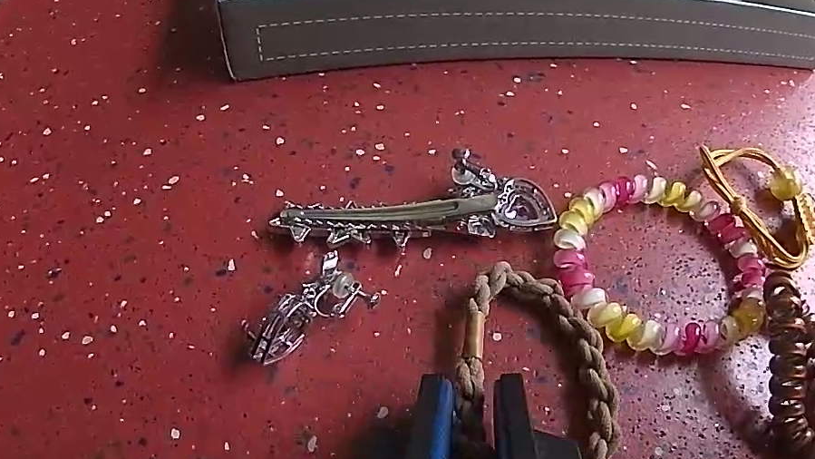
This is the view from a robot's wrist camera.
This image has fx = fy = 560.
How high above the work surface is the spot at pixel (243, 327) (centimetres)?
0 centimeters
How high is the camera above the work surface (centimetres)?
13 centimeters
